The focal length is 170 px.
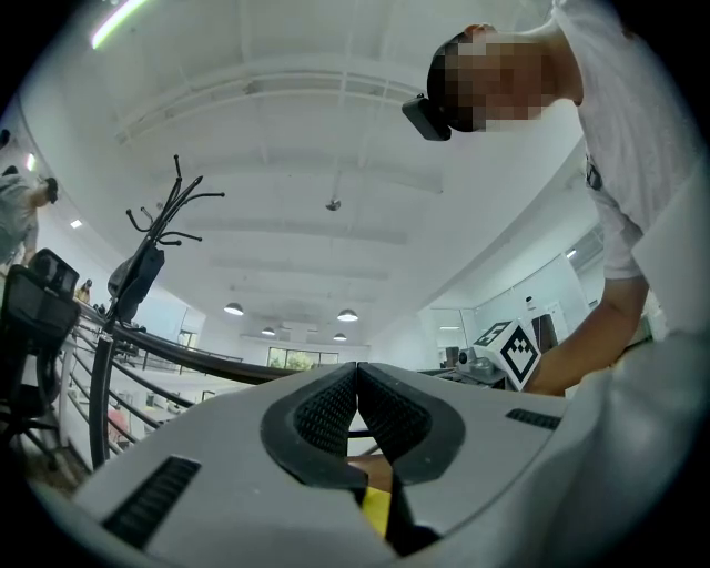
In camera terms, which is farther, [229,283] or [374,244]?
[229,283]

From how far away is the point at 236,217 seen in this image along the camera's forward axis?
3435 millimetres

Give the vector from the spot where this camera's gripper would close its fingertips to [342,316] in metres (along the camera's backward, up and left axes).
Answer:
(-4.685, -0.908, 0.398)

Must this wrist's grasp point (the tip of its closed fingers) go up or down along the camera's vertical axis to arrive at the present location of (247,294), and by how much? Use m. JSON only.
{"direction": "down", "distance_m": 0.370}

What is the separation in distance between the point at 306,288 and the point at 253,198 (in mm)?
3534

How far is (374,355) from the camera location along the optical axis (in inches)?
268.22

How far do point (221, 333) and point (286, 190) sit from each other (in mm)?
6666

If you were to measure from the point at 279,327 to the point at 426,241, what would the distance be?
7.086 metres

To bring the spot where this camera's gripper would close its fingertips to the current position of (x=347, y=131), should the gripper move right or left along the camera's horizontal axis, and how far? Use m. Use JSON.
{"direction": "left", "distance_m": 0.130}

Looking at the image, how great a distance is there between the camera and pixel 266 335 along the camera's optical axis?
722.8cm

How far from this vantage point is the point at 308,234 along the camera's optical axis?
3.988 meters

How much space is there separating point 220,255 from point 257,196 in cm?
280.5

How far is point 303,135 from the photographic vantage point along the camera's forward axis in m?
2.078

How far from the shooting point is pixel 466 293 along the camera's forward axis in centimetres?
433.9

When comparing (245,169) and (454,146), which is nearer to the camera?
(454,146)

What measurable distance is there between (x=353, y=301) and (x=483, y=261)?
4717 mm

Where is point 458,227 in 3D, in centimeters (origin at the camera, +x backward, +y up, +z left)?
(-247.9, 93.3, -172.1)

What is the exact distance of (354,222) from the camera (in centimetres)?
375.1

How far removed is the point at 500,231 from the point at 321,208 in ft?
10.660

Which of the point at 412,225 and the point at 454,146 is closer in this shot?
the point at 454,146

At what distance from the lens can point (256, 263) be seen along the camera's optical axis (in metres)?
4.791

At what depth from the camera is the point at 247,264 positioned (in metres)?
4.744

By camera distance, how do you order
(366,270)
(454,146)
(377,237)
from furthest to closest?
1. (366,270)
2. (377,237)
3. (454,146)

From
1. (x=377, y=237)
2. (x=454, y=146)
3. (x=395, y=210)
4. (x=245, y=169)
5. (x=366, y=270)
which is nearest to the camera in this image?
(x=454, y=146)

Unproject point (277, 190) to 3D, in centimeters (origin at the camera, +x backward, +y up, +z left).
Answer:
(-295.6, 188.7, 156.7)

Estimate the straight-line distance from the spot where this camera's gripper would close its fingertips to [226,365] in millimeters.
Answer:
715

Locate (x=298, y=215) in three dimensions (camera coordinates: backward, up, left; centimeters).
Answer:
(-355.3, 154.4, 128.6)
